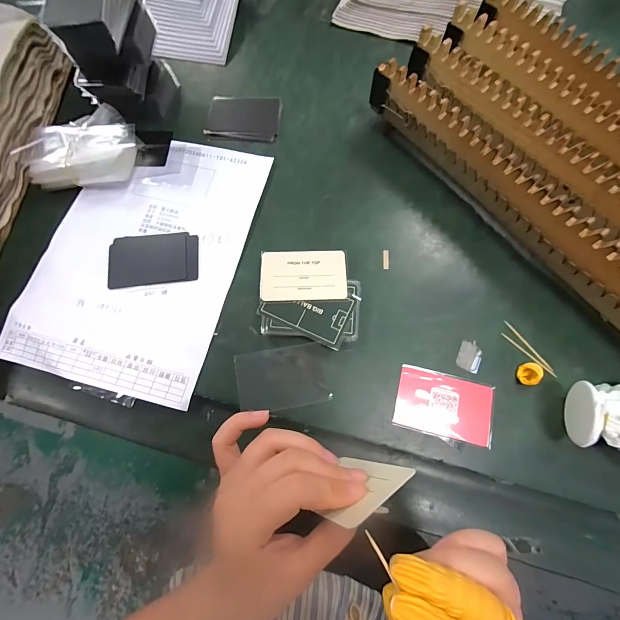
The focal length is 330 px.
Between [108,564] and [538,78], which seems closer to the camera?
[538,78]

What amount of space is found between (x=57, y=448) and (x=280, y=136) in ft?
3.818

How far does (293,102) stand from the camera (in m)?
0.415

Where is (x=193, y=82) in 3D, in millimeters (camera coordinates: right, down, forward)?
(-152, -297, 430)

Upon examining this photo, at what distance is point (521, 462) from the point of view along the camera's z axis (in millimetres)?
296

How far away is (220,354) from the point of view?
1.071ft

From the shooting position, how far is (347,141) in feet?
1.295

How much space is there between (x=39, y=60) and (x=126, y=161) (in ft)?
0.537

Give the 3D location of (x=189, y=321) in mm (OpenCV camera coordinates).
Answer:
(-123, 11, 336)

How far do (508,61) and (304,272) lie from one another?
30.7 cm

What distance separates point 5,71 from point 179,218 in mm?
235

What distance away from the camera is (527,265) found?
0.346 m

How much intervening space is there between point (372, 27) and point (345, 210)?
0.912 ft

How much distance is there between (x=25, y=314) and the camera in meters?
0.332

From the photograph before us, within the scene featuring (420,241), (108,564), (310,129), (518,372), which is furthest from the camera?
(108,564)

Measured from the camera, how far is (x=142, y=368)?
0.319 meters

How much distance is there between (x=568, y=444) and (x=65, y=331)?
0.482 meters

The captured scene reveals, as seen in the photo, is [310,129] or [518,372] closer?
[518,372]

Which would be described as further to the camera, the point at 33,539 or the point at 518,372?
the point at 33,539

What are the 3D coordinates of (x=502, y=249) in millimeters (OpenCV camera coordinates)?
(206, -65, 352)

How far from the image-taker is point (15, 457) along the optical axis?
3.406 feet

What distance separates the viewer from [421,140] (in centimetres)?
35.6

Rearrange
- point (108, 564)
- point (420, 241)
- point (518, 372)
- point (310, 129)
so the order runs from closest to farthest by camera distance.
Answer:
point (518, 372) < point (420, 241) < point (310, 129) < point (108, 564)
